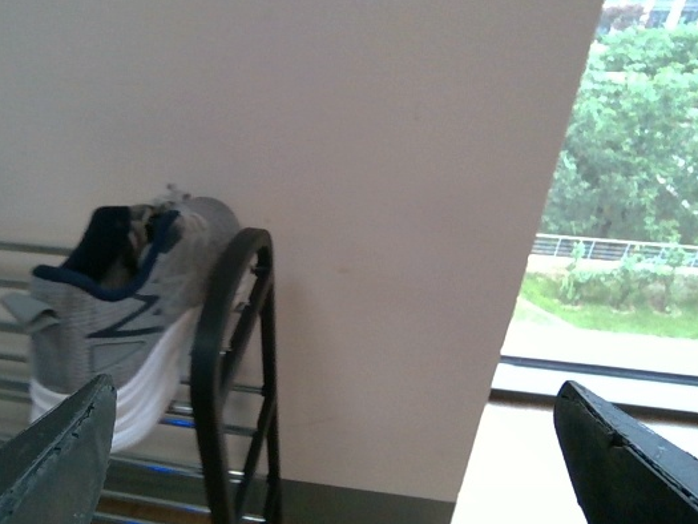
lateral offset of the rack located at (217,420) from the gripper fingers?
=> left 5.3 cm
How far must the end effector move forward until its tips are level with the rack?
=> roughly 15.2 cm
Would lining up on the sneaker mean heading right? True or false?
=> false
